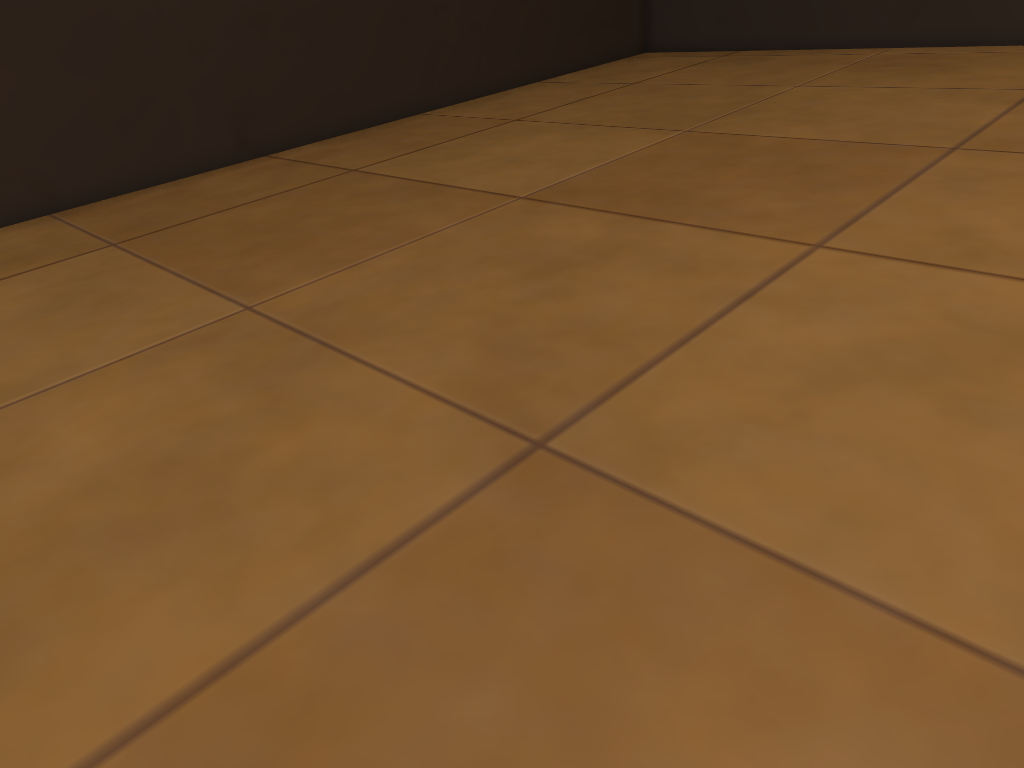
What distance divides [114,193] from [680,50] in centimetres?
142.7

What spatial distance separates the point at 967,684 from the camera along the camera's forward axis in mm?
250

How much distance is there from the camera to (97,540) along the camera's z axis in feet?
1.23

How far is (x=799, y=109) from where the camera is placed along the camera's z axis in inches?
42.96

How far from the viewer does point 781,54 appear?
5.285 ft

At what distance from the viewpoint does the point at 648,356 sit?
479 mm

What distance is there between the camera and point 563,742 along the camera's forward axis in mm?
249

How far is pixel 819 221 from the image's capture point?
0.66 meters

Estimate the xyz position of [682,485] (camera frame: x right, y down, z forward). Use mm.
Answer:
(88, 52, 360)

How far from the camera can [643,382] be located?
0.45 m

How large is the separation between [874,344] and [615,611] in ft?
0.92

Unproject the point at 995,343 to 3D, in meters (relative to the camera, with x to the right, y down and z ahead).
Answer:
(0.306, -0.026, 0.443)

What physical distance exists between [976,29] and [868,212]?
107.7cm

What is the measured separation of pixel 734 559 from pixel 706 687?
2.69 inches

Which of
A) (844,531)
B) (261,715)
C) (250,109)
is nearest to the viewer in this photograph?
(261,715)

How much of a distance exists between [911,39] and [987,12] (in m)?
0.14

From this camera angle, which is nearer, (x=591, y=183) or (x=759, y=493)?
(x=759, y=493)

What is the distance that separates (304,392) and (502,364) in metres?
0.14

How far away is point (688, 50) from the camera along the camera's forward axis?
1832 mm

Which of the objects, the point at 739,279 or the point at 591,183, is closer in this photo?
the point at 739,279

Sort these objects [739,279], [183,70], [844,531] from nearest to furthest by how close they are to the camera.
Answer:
1. [844,531]
2. [739,279]
3. [183,70]

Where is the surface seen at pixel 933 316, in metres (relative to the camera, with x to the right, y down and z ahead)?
(0.290, -0.046, 0.482)

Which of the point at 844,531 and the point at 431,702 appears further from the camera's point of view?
the point at 844,531
